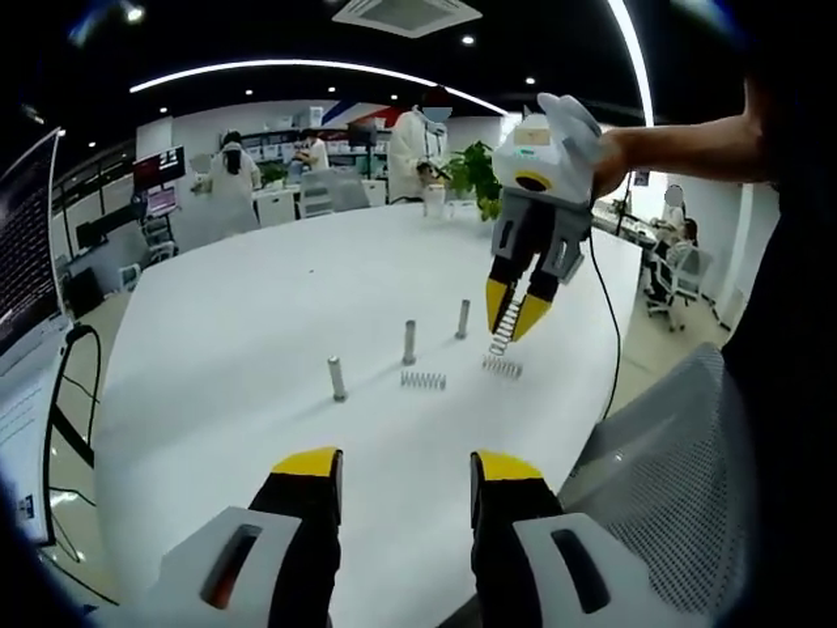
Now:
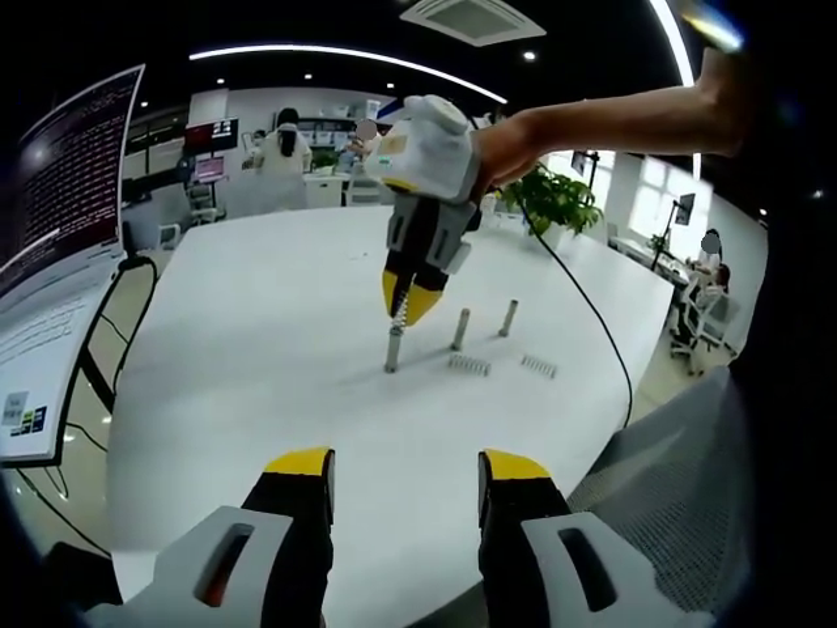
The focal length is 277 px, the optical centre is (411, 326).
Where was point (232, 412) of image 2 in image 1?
[194, 466]
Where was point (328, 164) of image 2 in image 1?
[278, 177]
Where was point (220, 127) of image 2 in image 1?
[166, 157]
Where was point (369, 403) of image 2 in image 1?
[321, 439]
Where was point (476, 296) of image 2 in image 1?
[427, 299]
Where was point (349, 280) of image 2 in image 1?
[296, 303]
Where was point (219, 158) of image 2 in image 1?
[169, 189]
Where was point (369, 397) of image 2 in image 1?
[320, 432]
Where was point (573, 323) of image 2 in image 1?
hidden
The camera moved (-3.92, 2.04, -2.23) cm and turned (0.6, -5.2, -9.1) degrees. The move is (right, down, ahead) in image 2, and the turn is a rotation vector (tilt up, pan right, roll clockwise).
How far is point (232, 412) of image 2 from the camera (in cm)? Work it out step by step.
Same point in image 1: (194, 466)
Lens distortion: too large to triangulate
Estimated depth: about 22.8 cm
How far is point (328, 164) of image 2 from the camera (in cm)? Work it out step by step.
Same point in image 1: (278, 177)
Lens distortion: too large to triangulate
Estimated depth: about 313.1 cm
